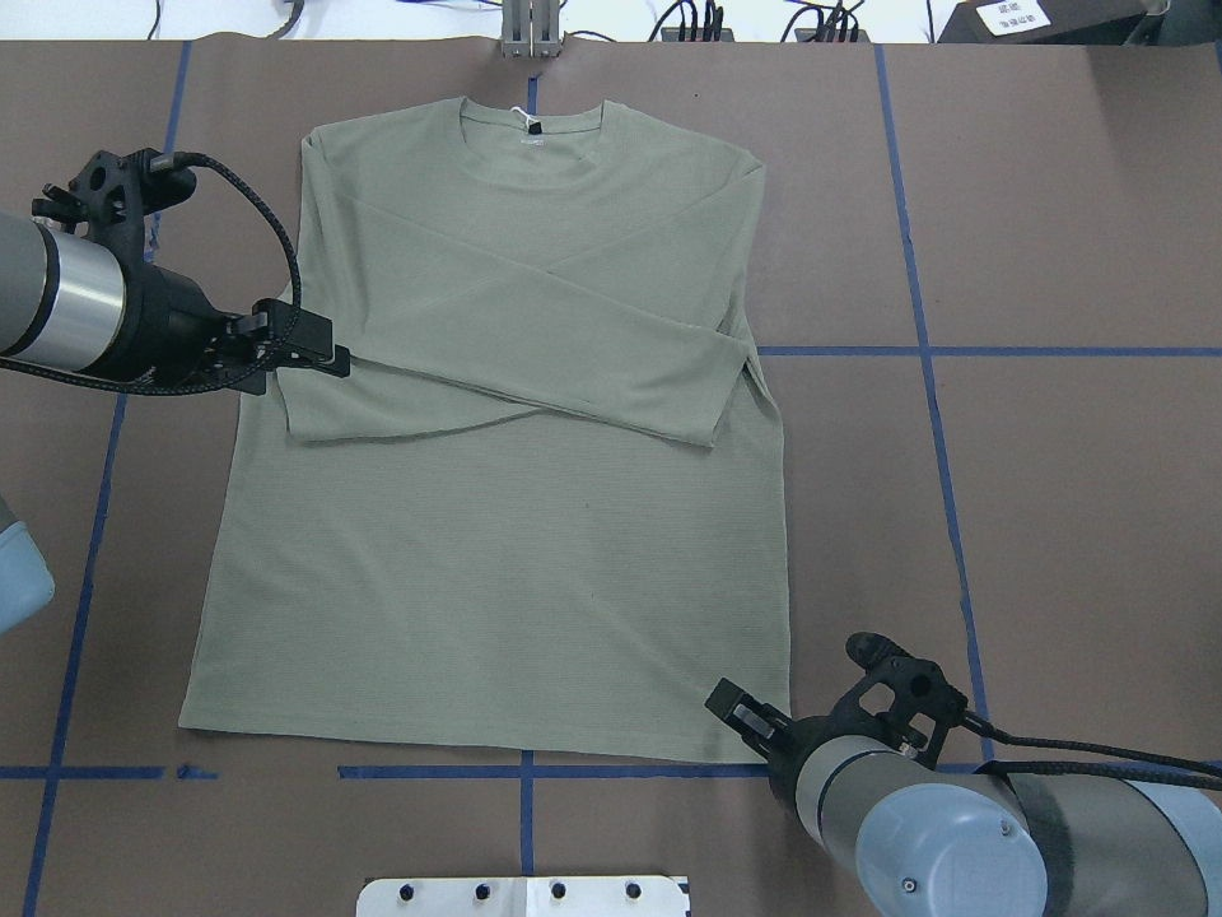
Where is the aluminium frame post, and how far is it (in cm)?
(530, 28), 98.9 cm
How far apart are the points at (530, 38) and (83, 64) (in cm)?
51.7
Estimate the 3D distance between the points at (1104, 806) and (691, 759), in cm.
35.2
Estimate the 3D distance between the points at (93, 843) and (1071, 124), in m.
1.23
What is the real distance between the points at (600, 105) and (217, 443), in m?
0.56
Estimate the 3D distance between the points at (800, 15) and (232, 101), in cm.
74.0
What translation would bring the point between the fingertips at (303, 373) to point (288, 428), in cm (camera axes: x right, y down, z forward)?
-7.0, 3.4, 19.7
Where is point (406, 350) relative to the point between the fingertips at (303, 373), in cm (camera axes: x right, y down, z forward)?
4.0, -4.4, 22.6
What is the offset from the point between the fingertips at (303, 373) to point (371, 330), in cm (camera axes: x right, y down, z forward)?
0.3, -6.5, 23.0
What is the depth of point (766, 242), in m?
0.94
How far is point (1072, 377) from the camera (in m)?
0.89
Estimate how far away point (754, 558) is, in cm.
82.2
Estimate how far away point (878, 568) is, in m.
0.82
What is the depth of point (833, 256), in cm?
94.1
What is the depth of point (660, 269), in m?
0.93
